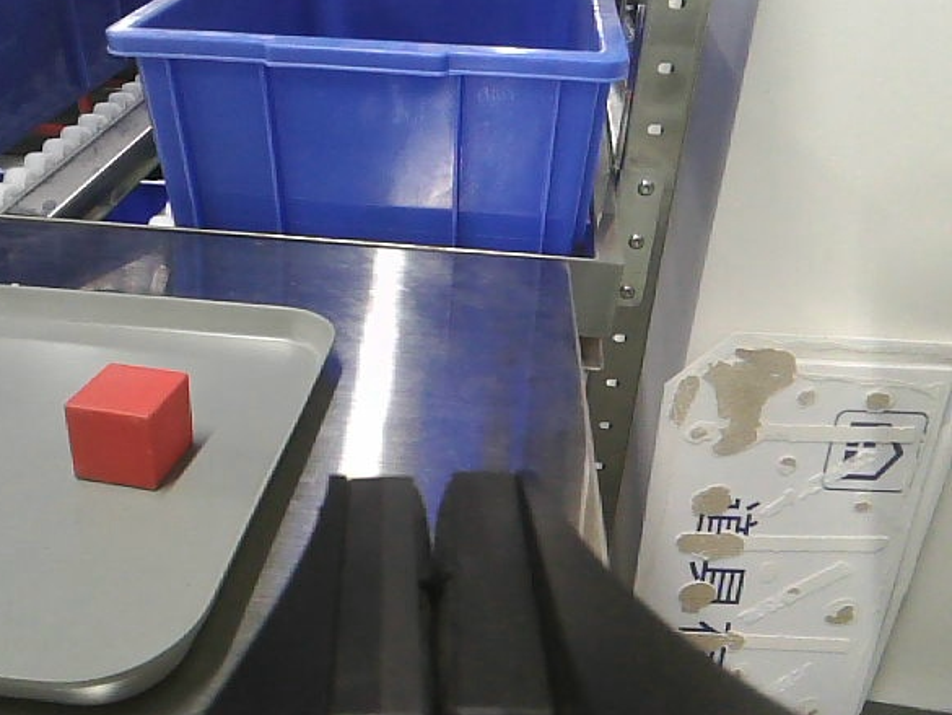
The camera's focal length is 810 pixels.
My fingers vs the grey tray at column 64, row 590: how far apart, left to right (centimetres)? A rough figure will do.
13 centimetres left or so.

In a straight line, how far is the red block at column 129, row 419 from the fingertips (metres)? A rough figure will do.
0.23 metres in a straight line.

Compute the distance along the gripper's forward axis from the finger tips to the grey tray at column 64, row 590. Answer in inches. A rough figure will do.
6 inches forward.

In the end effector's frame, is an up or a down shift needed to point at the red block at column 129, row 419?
You'd move down.

